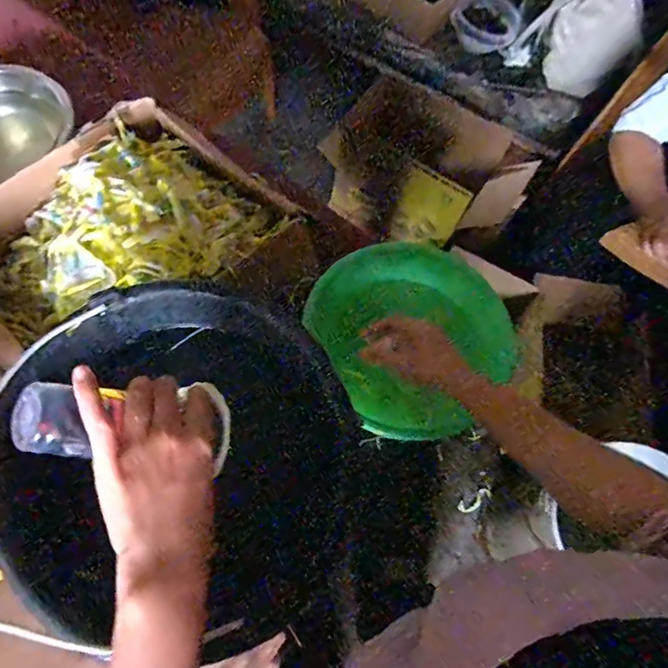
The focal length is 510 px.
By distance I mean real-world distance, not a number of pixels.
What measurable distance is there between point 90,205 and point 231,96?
116.7 centimetres

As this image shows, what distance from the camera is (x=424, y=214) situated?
132.9 centimetres

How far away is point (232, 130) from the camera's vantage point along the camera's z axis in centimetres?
158.8

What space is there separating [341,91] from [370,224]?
0.39 m

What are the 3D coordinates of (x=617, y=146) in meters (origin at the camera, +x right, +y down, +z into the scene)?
(0.553, -0.368, 1.077)

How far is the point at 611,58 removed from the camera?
1287mm

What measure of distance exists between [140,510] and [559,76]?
1.46m

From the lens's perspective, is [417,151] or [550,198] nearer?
[550,198]

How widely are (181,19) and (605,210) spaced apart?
123.2 centimetres

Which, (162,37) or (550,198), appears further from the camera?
(162,37)

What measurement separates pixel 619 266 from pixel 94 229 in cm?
119.9

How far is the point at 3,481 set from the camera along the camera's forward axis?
340 mm

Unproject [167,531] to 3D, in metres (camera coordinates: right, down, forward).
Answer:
(-0.088, 0.104, 0.254)

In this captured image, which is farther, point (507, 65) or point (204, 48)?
point (204, 48)

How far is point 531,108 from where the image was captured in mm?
1393

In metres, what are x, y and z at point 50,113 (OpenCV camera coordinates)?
(-0.416, -0.321, 0.722)

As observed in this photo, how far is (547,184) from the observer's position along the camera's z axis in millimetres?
1266

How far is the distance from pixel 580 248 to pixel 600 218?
0.10m

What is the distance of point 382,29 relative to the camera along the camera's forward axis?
138.3 cm

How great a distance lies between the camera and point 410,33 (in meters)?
1.39

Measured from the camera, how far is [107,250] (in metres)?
0.53
